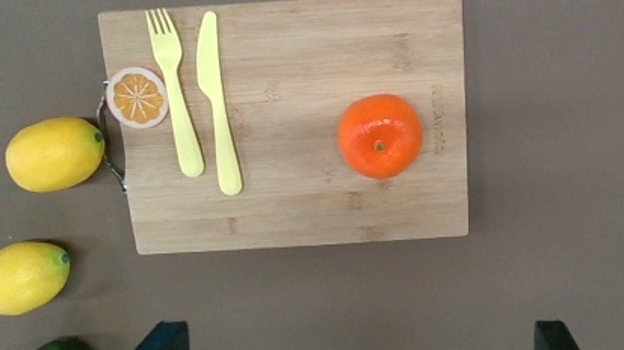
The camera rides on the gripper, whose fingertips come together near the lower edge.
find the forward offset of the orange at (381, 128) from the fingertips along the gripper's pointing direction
About 33.7 centimeters.

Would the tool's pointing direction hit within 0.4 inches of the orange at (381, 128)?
No.

